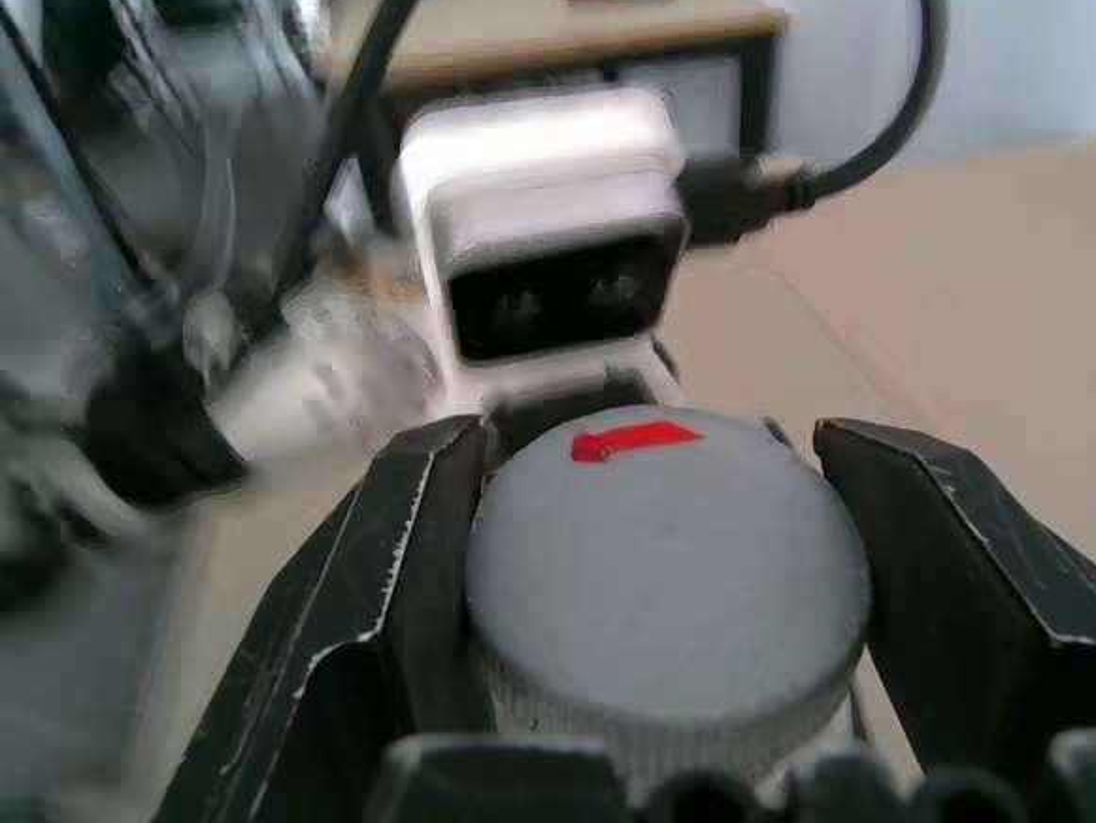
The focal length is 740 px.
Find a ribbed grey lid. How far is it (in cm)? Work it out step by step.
Position in the image: (664, 571)
Endpoints: (472, 534), (863, 625)
Size in pixels = √((863 - 472)² + (625 - 534)²) = 401 px
Actual size ≈ 4.5 cm
Depth = focal length × actual size / size in pixels = 740 × 4.5 / 401 = 8.3 cm
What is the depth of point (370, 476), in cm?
7.7
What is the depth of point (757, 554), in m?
0.083
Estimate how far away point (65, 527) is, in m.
0.248
